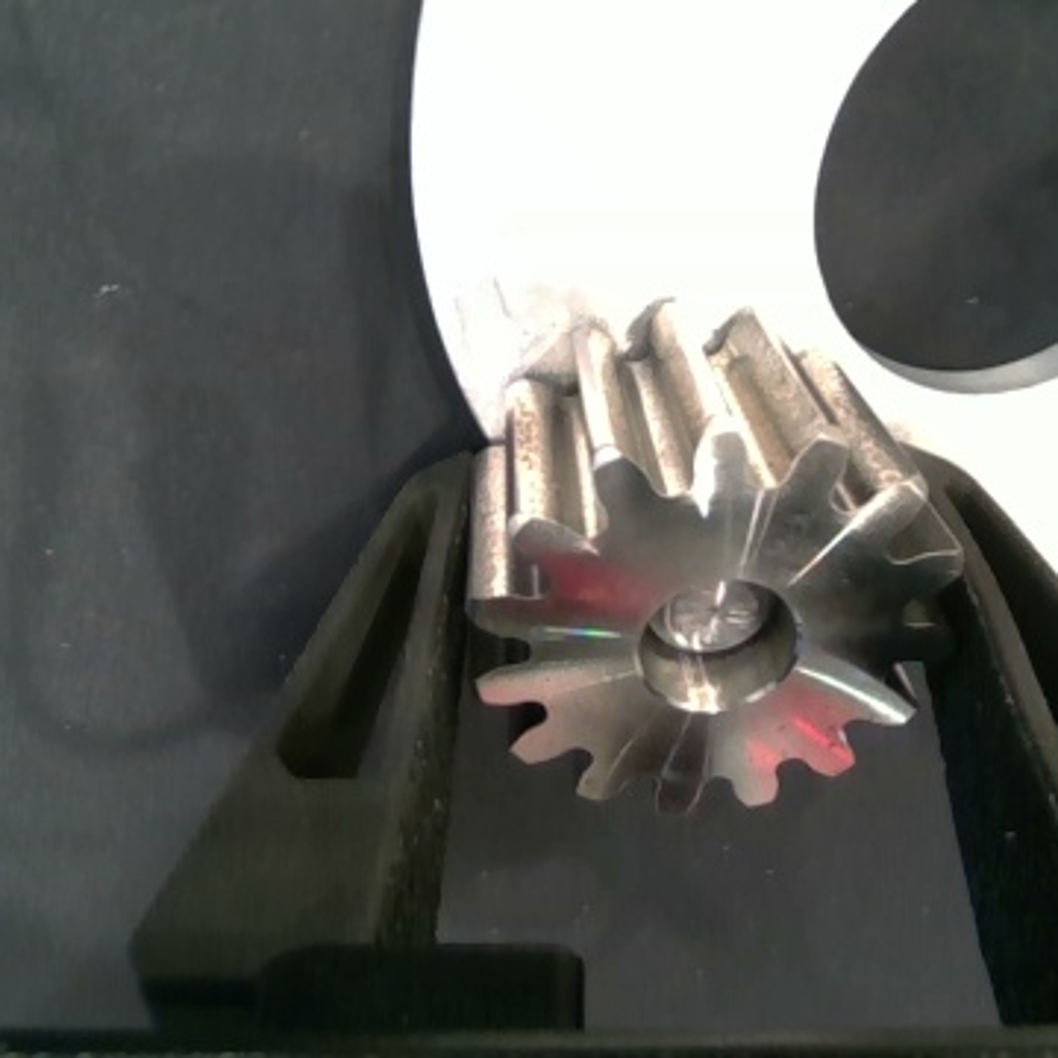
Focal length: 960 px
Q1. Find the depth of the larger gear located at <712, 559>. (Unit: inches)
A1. About 3.6 in.

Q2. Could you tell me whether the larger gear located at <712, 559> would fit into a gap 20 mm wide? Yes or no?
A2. No.

